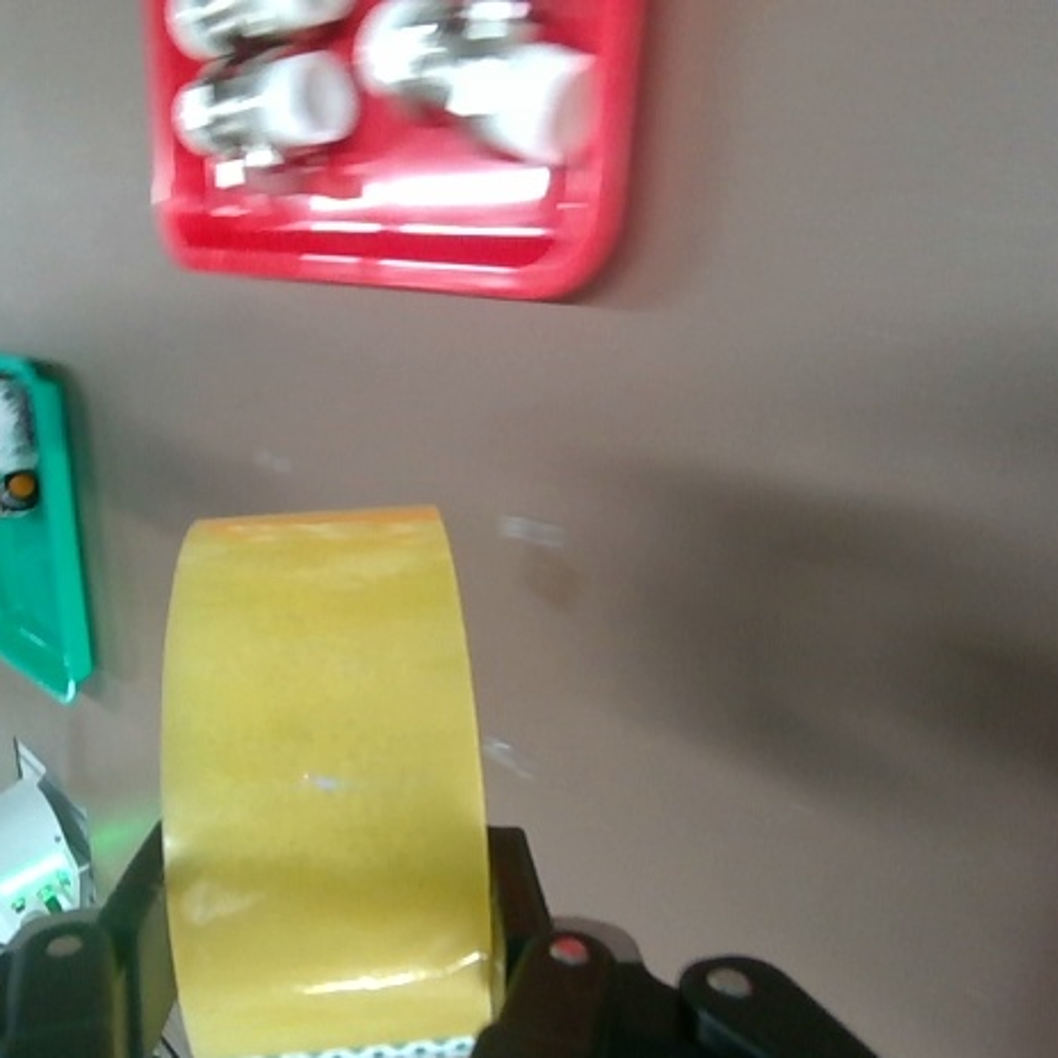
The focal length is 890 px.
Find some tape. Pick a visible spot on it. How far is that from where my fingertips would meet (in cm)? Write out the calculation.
Where the fingertips would meet: at (346, 872), depth ≈ 16.4 cm
Tape: at (320, 742), depth ≈ 14.6 cm
Ahead = object depth - fingertip depth = 14.6 - 16.4 = -1.8 cm
Right of the fingertips ≈ -0.3 cm
Down from the fingertips ≈ -2.8 cm
Total distance = √(ahead² + right² + down²) = √((-1.8)² + (-0.3)² + (-2.8)²) = 3.3 cm
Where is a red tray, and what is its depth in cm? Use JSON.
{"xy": [407, 206], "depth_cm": 44.8}
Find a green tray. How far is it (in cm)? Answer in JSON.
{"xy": [21, 559], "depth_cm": 94.0}
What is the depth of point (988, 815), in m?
0.316
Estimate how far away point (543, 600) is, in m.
0.443
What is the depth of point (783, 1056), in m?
0.094
